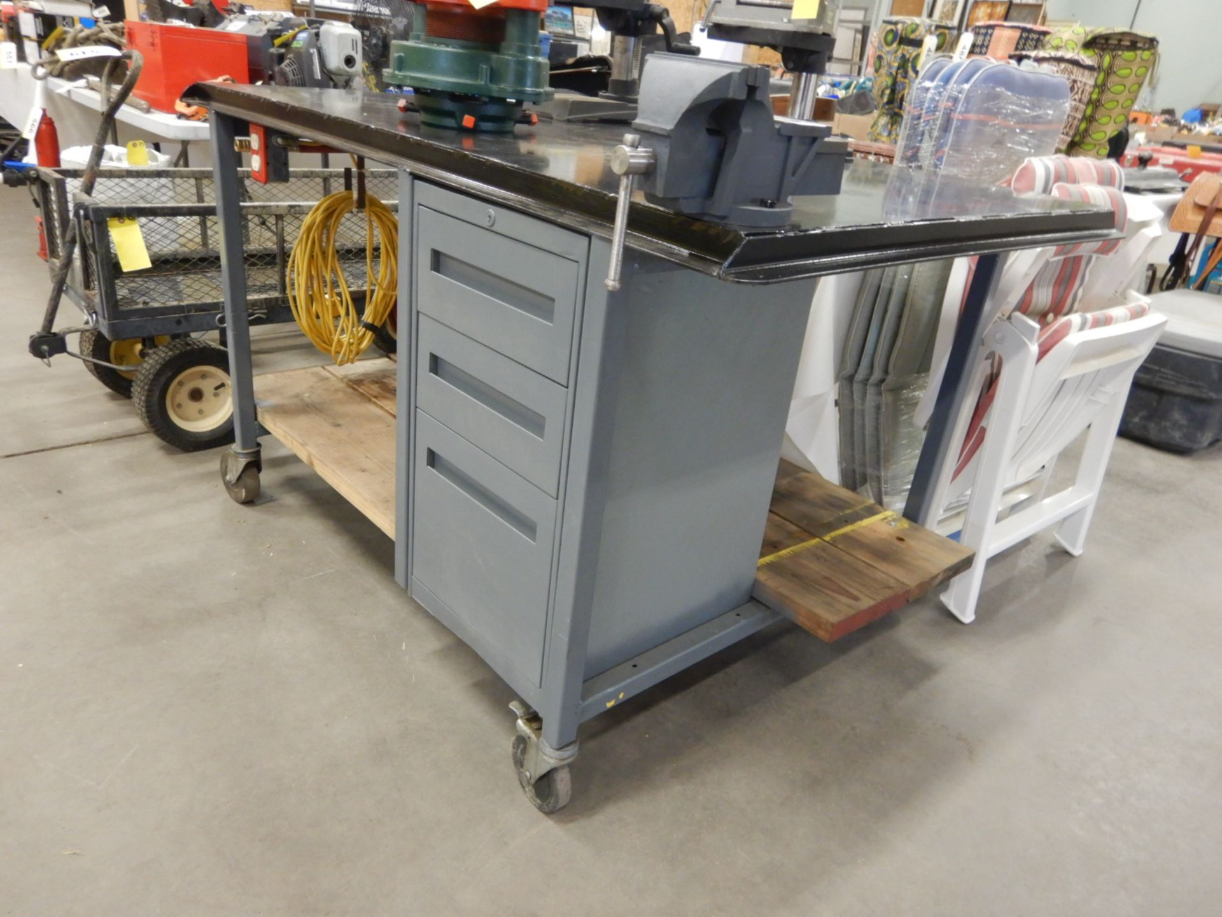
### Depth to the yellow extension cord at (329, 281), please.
Approximately 296.9 centimetres.

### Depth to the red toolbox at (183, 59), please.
Approximately 326.2 centimetres.

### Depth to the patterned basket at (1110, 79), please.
Approximately 401.2 centimetres.

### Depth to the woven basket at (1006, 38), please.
Approximately 416.6 centimetres.

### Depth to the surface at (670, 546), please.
Approximately 216.0 centimetres.

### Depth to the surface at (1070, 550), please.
Approximately 316.6 centimetres.

